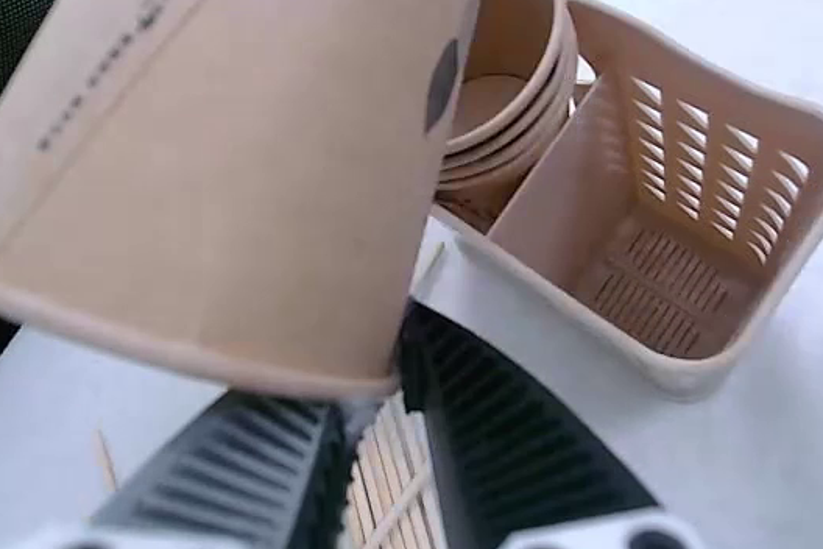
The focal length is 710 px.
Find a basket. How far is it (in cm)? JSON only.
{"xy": [667, 219], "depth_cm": 30.8}
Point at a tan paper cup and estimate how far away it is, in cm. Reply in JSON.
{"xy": [522, 11], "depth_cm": 22.3}
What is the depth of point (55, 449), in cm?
38.0
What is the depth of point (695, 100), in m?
0.21
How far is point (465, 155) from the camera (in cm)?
19.7
